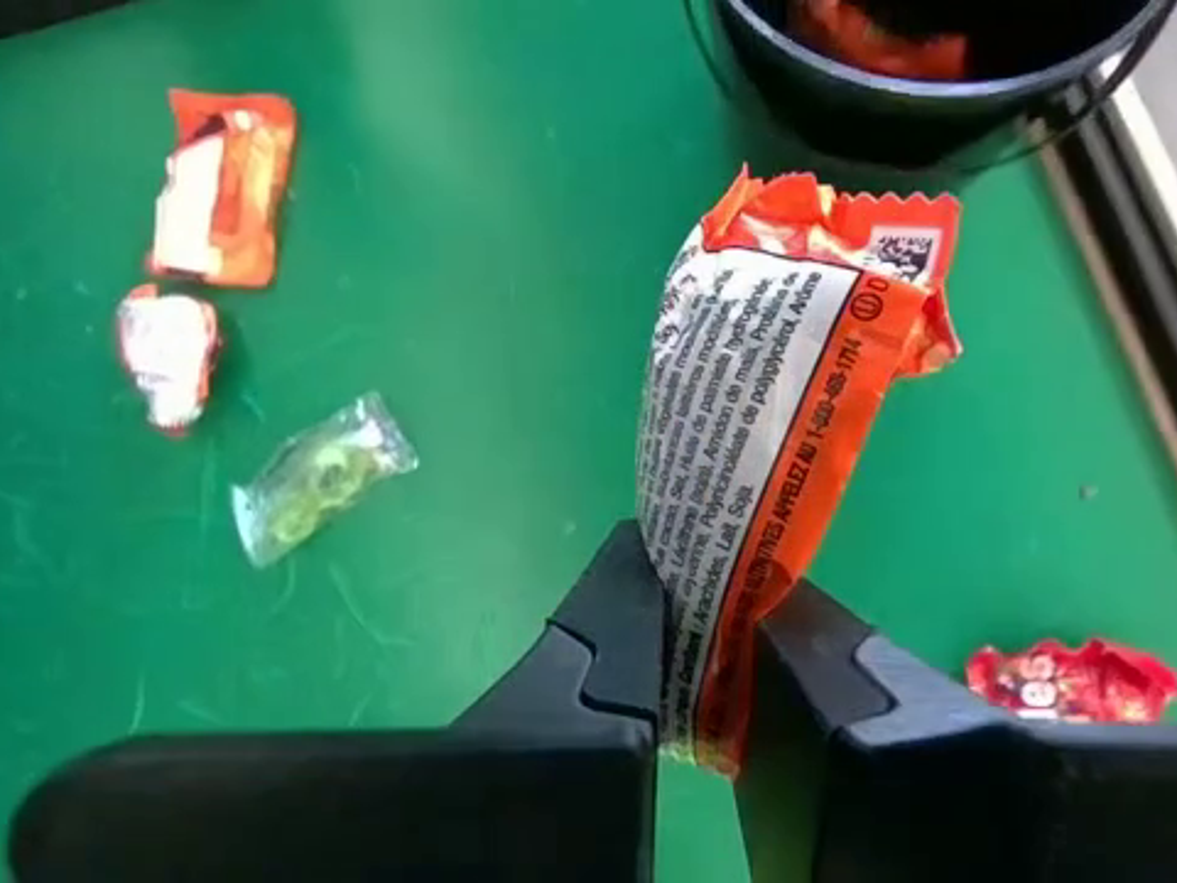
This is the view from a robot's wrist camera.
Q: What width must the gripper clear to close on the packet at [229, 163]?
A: 0.046 metres
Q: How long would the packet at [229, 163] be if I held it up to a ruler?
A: 0.082 metres
